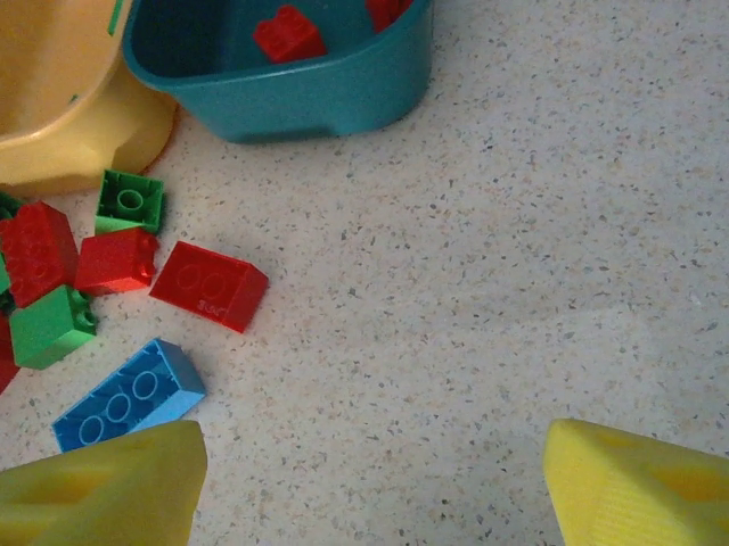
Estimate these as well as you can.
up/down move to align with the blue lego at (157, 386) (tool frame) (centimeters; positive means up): -6.1
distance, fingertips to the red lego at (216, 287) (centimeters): 14.4
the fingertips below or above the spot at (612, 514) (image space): above
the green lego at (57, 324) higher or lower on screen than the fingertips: higher
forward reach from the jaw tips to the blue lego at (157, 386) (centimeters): 9.0
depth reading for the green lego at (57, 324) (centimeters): 23.8
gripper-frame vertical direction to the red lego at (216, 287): down
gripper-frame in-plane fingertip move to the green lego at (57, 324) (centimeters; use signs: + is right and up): -16.9, -5.6
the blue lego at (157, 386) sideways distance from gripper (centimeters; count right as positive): -9.7
